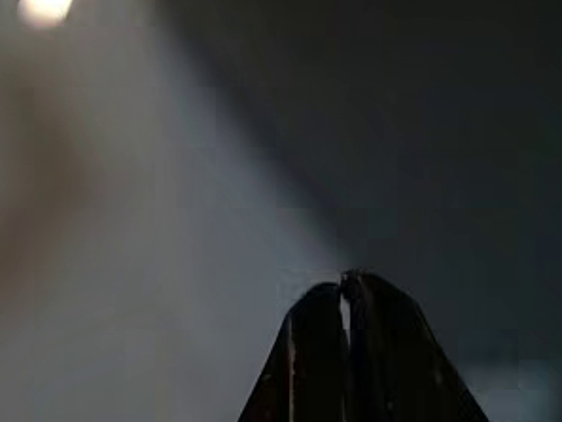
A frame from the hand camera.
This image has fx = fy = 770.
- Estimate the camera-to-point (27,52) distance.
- 79.4 centimetres
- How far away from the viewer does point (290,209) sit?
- 81.1 centimetres
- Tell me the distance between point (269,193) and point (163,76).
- 17.0 centimetres
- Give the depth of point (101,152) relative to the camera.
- 78.6 centimetres
